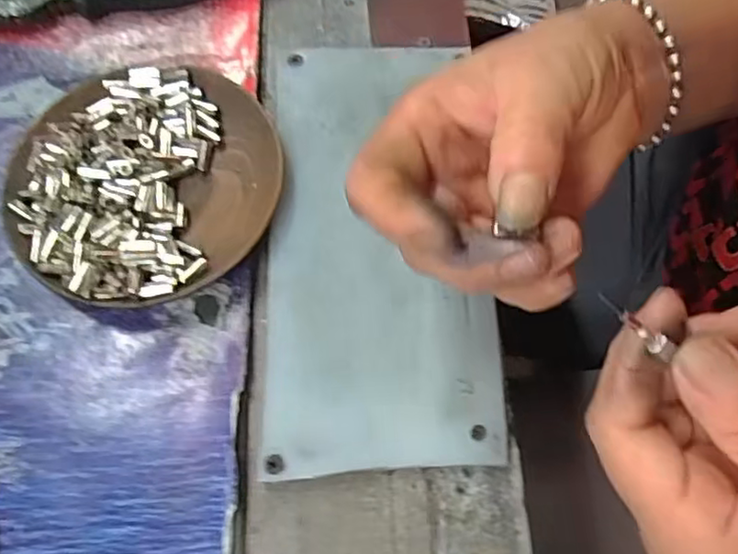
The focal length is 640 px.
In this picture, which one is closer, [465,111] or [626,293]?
[465,111]

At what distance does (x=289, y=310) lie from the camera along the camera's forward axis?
0.854 feet

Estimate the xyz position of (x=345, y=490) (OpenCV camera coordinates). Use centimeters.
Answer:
(-0.9, 8.1, 24.4)

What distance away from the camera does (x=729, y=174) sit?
13.54 inches

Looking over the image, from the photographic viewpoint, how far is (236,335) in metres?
0.262

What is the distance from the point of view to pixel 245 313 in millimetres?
266

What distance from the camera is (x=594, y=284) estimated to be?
0.410 metres

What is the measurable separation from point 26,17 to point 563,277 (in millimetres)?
294

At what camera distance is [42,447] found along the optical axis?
0.811 feet

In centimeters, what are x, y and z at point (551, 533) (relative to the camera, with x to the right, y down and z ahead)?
(12.1, 17.0, 42.5)

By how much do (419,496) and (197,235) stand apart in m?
0.140

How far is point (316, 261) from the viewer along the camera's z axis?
268 mm

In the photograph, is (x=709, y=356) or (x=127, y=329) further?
(x=127, y=329)

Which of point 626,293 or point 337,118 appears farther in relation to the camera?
point 626,293

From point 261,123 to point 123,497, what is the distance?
16.7 centimetres

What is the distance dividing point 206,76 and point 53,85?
8.0cm

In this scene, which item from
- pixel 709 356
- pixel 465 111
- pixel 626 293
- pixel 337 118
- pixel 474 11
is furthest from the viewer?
pixel 474 11

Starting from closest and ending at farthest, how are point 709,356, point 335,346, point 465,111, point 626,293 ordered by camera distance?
point 709,356
point 465,111
point 335,346
point 626,293

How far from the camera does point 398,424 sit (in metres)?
0.245

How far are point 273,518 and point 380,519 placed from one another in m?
0.040

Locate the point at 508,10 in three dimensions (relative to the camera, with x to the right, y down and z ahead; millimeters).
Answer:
(230, -438, 1050)

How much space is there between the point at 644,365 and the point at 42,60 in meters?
0.306

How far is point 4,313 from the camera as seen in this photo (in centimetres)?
26.7
